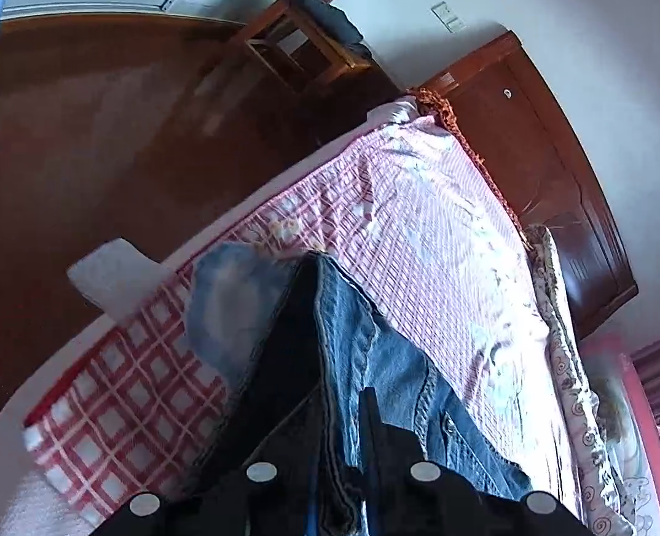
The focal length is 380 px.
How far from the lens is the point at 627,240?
1780mm

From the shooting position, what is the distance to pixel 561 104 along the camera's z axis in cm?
157.8

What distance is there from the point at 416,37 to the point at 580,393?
67.80 inches

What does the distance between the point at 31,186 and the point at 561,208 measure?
7.185ft

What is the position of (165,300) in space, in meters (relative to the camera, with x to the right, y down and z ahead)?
(-0.068, 0.012, 0.146)

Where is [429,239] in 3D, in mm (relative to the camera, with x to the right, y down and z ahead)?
(135, -40, 507)

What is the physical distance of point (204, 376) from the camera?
0.14 metres

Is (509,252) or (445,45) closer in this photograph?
(509,252)

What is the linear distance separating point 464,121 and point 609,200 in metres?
0.99

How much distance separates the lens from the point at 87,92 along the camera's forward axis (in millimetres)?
763

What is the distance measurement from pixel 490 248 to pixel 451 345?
0.68m

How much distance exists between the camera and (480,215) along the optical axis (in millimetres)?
1061

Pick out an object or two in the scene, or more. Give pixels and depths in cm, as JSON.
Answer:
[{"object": "wooden chair", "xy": [313, 37], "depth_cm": 107.5}, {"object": "red-and-white checked sheet", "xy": [123, 387], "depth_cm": 11.4}, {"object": "wooden headboard", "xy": [541, 154], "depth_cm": 167.1}]

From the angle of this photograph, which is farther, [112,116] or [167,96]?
[167,96]

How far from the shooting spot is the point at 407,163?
0.65 m

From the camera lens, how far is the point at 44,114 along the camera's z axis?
63.5cm

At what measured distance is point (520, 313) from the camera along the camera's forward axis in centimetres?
93.4

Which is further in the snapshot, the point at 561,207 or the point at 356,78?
the point at 561,207
